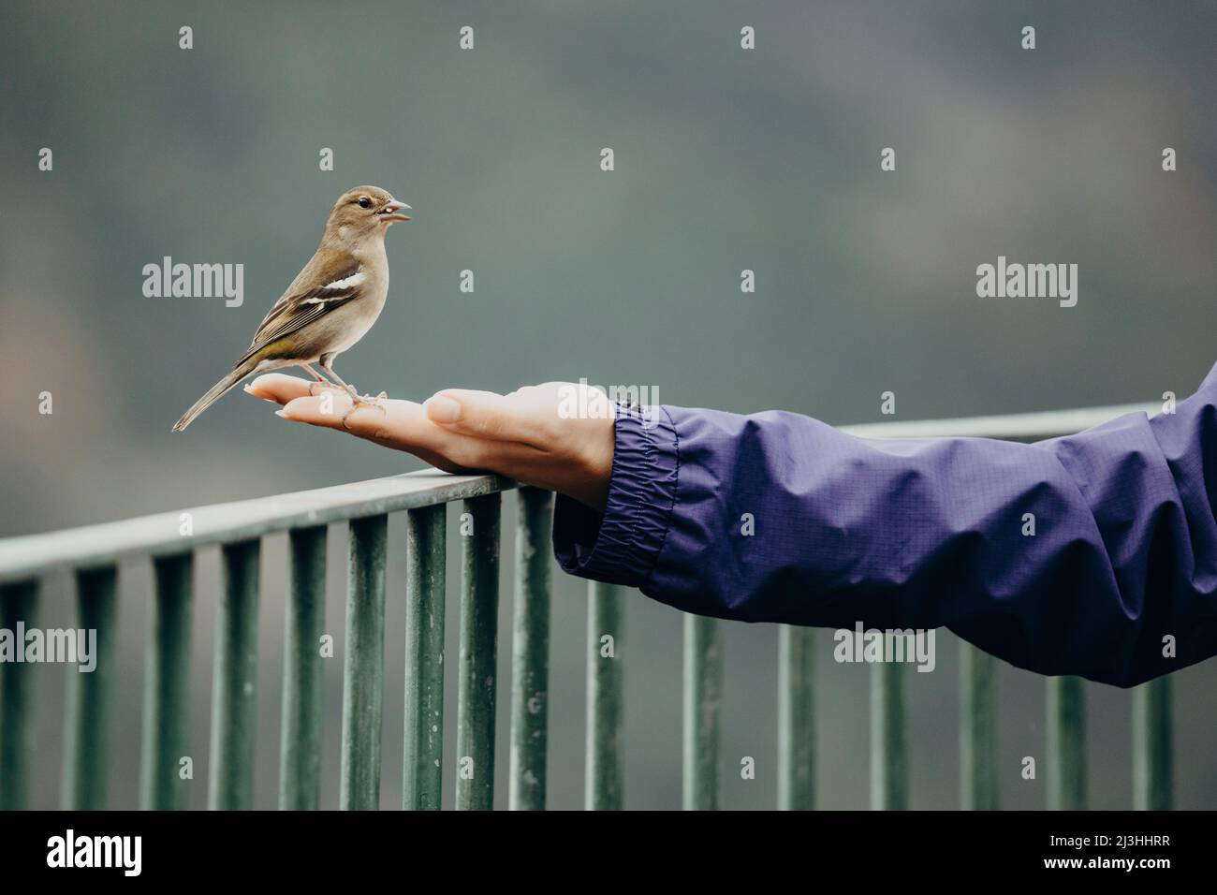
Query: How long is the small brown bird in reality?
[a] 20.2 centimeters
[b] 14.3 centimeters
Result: b
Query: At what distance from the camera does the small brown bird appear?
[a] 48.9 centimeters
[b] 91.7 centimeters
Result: b
